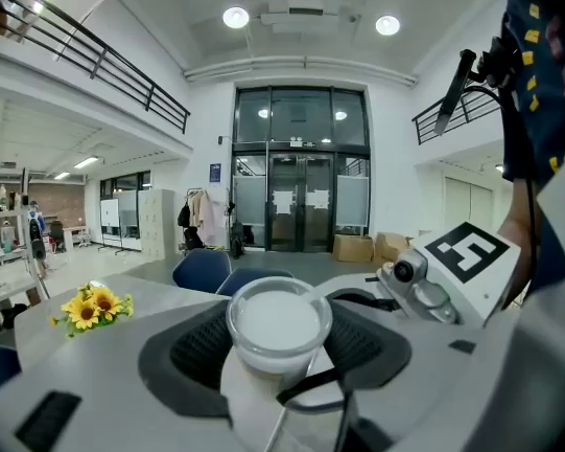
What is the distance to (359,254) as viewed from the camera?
333.7 cm

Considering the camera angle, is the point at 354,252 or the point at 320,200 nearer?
the point at 354,252

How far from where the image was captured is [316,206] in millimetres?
3866

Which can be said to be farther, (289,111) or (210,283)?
(289,111)

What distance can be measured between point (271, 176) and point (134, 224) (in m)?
4.818

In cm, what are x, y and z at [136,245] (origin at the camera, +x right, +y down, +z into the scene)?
(-466.3, 63.0, 392.0)

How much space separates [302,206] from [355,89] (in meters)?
3.722

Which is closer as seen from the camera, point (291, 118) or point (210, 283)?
point (210, 283)

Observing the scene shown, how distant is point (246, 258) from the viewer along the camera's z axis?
133.02 inches

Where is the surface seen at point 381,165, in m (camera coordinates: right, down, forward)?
(2.445, -1.472, 3.399)

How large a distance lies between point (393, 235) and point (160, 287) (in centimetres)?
379.3

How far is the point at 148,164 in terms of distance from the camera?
3.610 metres

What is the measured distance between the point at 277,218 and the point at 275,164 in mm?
1338

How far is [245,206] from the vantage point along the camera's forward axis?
12.893ft

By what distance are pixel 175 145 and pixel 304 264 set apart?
386.8 centimetres

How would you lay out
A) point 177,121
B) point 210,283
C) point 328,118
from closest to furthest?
point 210,283
point 177,121
point 328,118

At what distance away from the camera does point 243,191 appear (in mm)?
3884

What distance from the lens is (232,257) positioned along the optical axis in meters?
3.377

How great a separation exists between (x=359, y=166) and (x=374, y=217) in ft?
4.404

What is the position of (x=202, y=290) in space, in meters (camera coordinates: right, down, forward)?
(-0.519, 0.419, 0.914)

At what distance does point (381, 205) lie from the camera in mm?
3517

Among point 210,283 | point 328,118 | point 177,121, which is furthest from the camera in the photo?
point 328,118

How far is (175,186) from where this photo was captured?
3.594 meters
